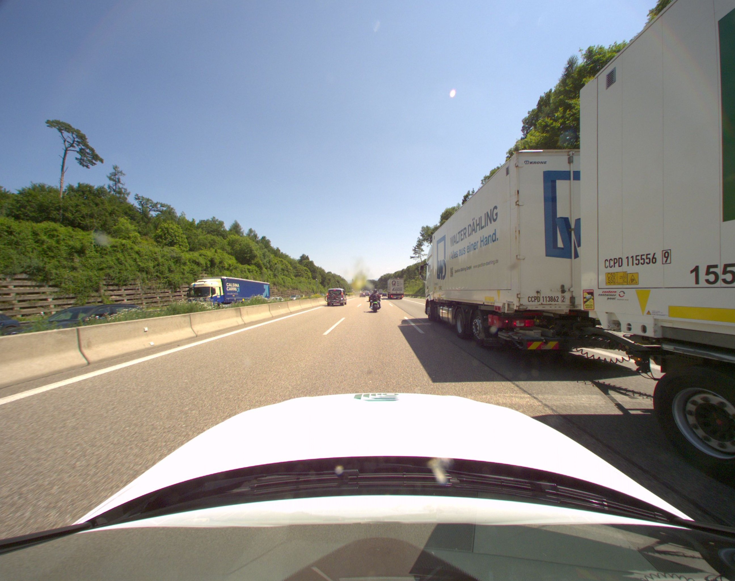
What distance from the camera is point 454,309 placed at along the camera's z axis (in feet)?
30.9

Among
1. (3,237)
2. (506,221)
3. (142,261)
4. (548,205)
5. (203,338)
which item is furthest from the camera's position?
(142,261)

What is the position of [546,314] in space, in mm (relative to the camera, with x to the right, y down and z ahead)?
(3178, 467, 5038)

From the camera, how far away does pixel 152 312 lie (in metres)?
8.79

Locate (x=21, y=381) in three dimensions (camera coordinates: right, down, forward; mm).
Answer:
(-6091, 1591, 4764)

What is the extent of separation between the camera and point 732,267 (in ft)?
6.60

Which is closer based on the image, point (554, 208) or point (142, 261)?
point (554, 208)

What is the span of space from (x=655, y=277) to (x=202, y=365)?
284 inches

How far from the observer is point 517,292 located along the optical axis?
5010 mm

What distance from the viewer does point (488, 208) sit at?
6291 millimetres

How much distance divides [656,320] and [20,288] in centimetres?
3771

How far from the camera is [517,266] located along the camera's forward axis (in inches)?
197

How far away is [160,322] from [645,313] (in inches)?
414

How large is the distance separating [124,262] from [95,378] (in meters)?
37.1

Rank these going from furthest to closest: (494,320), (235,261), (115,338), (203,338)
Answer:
(235,261) → (203,338) → (115,338) → (494,320)

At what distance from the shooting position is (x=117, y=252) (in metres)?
32.7

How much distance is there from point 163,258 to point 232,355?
4245 cm

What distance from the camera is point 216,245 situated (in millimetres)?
61320

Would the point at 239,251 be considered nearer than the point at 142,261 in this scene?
No

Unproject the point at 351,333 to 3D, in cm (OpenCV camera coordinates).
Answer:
(-75, 155, 968)

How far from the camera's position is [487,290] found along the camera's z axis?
6.34 metres

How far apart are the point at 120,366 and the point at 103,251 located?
35307 millimetres

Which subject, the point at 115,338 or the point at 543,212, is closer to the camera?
the point at 543,212
